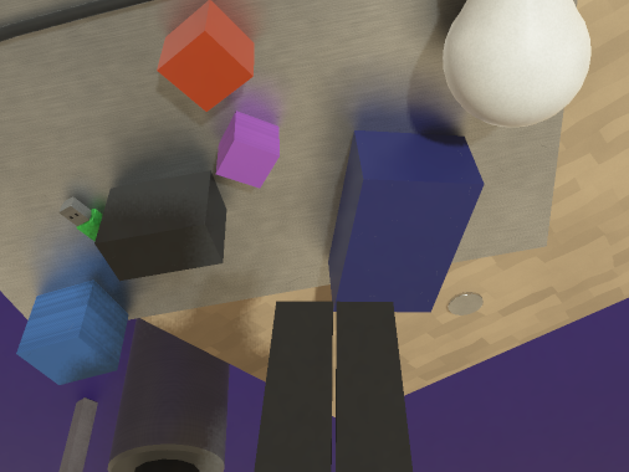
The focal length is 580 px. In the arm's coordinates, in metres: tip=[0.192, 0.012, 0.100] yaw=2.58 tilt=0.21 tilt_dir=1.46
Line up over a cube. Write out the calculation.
Cube: at (247, 149)
Spot straight below the gripper: (303, 21)
Error right in the picture ≈ -0.026 m
Error up in the picture ≈ -0.047 m
Picture right, in the arm's axes = (cos(yaw), sin(yaw)) = (cos(2.58), sin(2.58)) = (-0.846, 0.533)
Picture up, in the arm's axes = (-sin(yaw), cos(yaw)) = (-0.533, -0.846)
Move = error right · picture right + error up · picture up = -0.026 · (-0.846, 0.533) + (-0.047) · (-0.533, -0.846) = (0.047, 0.026) m
Goal = tip + move = (0.192, 0.012) + (0.047, 0.026) = (0.239, 0.038) m
Length of the move = √(0.047² + 0.026²) = 0.054 m
Lined up before moving (within 0.02 m)? 0.054 ≥ 0.02, so no
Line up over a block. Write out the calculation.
Block: at (206, 56)
Spot straight below the gripper: (303, 21)
Error right in the picture ≈ -0.037 m
Error up in the picture ≈ 0.000 m
Picture right, in the arm's axes = (cos(yaw), sin(yaw)) = (cos(2.58), sin(2.58)) = (-0.846, 0.533)
Picture up, in the arm's axes = (-sin(yaw), cos(yaw)) = (-0.533, -0.846)
Move = error right · picture right + error up · picture up = -0.037 · (-0.846, 0.533) + 0.000 · (-0.533, -0.846) = (0.031, -0.020) m
Goal = tip + move = (0.192, 0.012) + (0.031, -0.020) = (0.223, -0.008) m
Length of the move = √(0.031² + (-0.020)²) = 0.037 m
Lined up before moving (within 0.02 m)? 0.037 ≥ 0.02, so no
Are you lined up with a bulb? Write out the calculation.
Bulb: at (518, 16)
Spot straight below the gripper: (303, 21)
Error right in the picture ≈ 0.069 m
Error up in the picture ≈ 0.020 m
Picture right, in the arm's axes = (cos(yaw), sin(yaw)) = (cos(2.58), sin(2.58)) = (-0.846, 0.533)
Picture up, in the arm's axes = (-sin(yaw), cos(yaw)) = (-0.533, -0.846)
Move = error right · picture right + error up · picture up = 0.069 · (-0.846, 0.533) + 0.020 · (-0.533, -0.846) = (-0.069, 0.020) m
Goal = tip + move = (0.192, 0.012) + (-0.069, 0.020) = (0.123, 0.032) m
Length of the move = √((-0.069)² + 0.020²) = 0.072 m
Lined up (within 0.02 m)? 0.072 ≥ 0.02, so no
